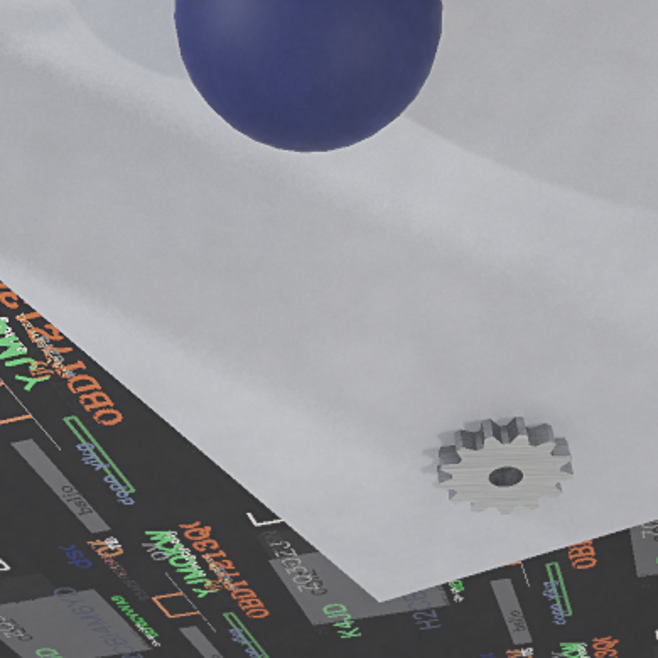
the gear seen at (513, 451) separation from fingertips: 259mm
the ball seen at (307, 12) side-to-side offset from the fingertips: 4mm left
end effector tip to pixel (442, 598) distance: 382mm
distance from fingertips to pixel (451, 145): 168mm
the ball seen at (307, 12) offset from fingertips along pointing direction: 93mm
